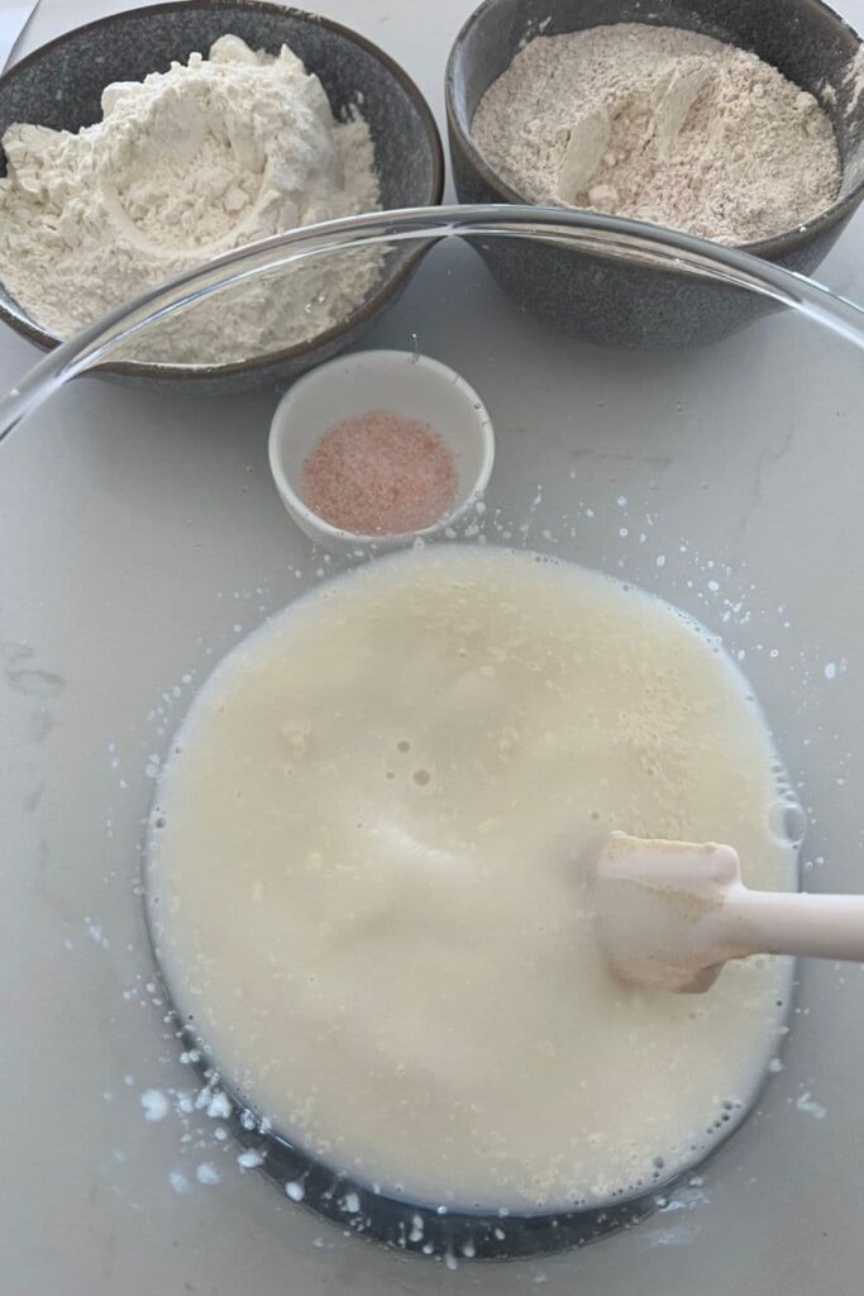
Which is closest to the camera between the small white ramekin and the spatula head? The spatula head.
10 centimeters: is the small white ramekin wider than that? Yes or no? No.
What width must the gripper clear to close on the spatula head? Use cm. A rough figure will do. 4 centimeters.
